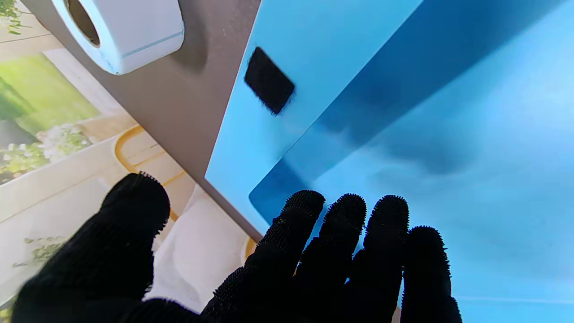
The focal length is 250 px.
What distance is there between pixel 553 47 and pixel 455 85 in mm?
33

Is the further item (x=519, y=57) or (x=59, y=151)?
(x=59, y=151)

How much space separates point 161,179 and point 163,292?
0.169 metres

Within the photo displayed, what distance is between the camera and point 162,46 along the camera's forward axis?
0.202m

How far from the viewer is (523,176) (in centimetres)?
12.3

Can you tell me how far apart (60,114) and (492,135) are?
20.10 inches

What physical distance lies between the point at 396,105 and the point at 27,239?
1.369ft

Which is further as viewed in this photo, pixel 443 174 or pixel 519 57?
pixel 443 174

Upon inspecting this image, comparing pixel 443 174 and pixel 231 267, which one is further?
pixel 231 267

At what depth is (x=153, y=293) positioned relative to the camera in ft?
1.050

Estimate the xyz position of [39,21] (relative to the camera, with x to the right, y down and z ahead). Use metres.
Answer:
(-0.416, -0.260, 0.414)

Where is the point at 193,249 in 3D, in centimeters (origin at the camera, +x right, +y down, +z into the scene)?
(-13.1, 11.8, 37.1)

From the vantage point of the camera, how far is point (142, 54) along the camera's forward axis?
0.193 m

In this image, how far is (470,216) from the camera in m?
0.156

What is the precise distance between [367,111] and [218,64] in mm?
130

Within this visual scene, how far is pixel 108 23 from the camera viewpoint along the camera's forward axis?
166mm

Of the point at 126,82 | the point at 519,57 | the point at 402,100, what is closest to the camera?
the point at 519,57

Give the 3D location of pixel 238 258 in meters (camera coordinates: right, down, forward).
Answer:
(-0.068, 0.141, 0.399)

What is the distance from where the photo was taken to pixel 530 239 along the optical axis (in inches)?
5.56

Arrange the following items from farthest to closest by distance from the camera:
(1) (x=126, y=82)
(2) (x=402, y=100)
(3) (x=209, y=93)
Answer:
(1) (x=126, y=82), (3) (x=209, y=93), (2) (x=402, y=100)

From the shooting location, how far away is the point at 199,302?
342 mm

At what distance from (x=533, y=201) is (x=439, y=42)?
0.098m

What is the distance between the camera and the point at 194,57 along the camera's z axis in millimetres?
218
